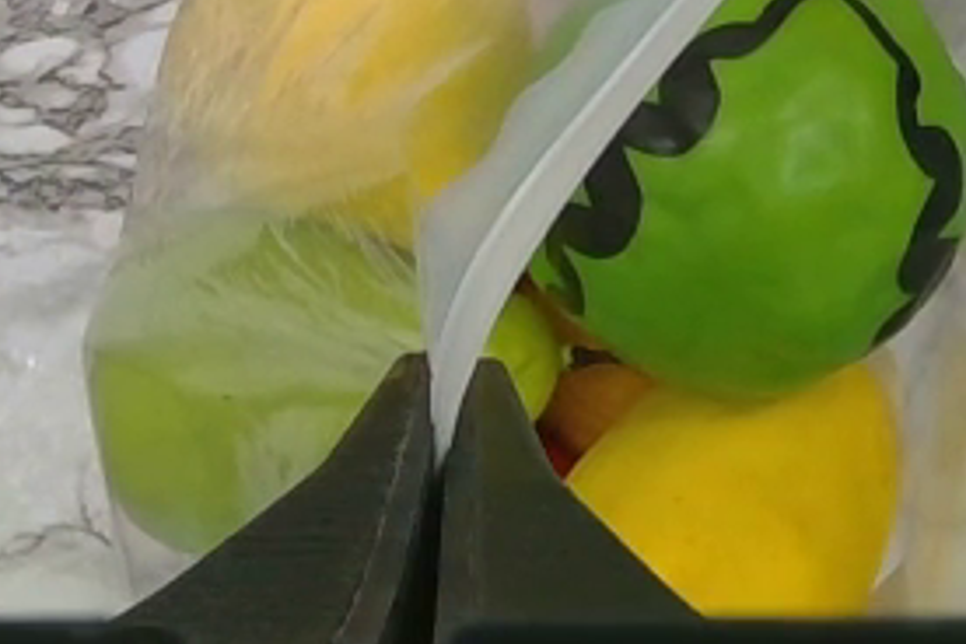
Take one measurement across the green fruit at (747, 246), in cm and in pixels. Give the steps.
Real size ≈ 7.2 cm
Endpoints: (649, 372), (926, 19)
Size in the image = √((926 − 649)² + (372 − 19)²) = 449 px
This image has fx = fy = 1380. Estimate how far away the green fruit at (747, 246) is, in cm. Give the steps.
Depth = focal length × real size / size in the image = 1380 × 7.2 / 449 = 22.1 cm
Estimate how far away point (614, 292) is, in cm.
22.1
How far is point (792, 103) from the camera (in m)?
0.204
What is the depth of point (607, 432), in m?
0.251
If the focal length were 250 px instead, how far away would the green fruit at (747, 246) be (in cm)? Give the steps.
Depth = focal length × real size / size in the image = 250 × 7.2 / 449 = 4.0 cm
